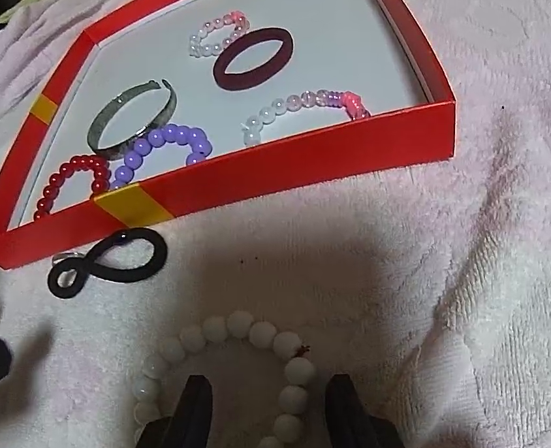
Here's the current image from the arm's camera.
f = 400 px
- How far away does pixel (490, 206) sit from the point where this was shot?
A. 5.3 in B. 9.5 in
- A.
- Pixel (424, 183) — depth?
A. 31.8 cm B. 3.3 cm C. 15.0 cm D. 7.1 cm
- C.
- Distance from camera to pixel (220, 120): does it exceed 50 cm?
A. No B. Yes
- A.
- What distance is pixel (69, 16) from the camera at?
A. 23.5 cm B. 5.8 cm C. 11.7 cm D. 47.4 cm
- D.
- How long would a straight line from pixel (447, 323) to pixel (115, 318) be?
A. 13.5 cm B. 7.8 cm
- A.
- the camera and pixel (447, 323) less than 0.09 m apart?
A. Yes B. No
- B.
